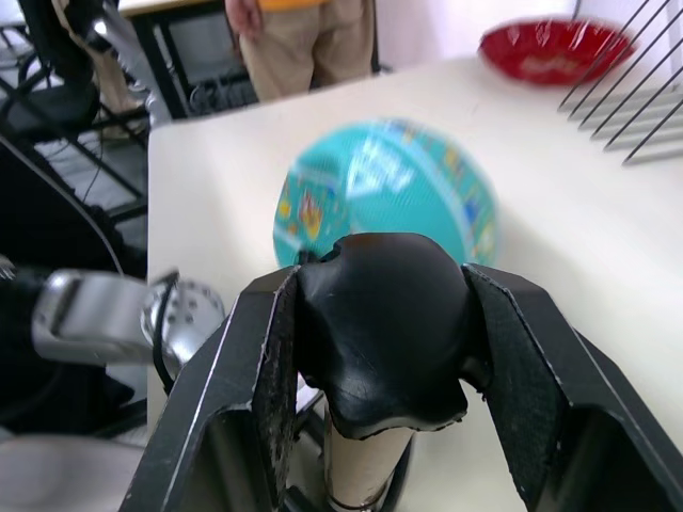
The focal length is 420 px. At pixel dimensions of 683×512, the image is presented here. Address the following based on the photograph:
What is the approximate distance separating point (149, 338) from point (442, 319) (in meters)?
0.263

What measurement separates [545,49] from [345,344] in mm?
817

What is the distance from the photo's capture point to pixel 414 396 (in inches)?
3.00

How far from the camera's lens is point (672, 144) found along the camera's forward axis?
0.494 metres

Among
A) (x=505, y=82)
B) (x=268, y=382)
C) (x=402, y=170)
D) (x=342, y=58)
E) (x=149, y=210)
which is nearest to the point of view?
(x=268, y=382)

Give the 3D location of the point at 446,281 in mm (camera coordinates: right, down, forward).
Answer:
(22, 6, 85)

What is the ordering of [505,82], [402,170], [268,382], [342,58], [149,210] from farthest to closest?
[342,58] > [505,82] > [149,210] > [402,170] > [268,382]

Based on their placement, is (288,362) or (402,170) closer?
(288,362)

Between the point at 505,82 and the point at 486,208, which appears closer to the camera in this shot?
the point at 486,208

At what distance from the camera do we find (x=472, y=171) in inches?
11.85

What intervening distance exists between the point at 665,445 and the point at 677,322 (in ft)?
1.207

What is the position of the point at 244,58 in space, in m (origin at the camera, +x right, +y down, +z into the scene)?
(-0.267, -0.543, 1.157)

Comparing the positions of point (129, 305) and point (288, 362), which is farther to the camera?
point (129, 305)

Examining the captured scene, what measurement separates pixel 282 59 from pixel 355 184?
1021 millimetres

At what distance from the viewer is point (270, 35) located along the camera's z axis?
3.544 ft

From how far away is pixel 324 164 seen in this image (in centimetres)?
29.0

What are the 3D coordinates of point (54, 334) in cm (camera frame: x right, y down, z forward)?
(-19.4, 5.6, 28.1)

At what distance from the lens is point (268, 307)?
0.073 meters

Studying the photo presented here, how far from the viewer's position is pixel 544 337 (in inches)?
2.52

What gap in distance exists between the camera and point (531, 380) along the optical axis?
0.211 feet

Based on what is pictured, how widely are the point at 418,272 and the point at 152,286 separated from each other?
275 mm

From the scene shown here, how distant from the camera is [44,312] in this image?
283 mm
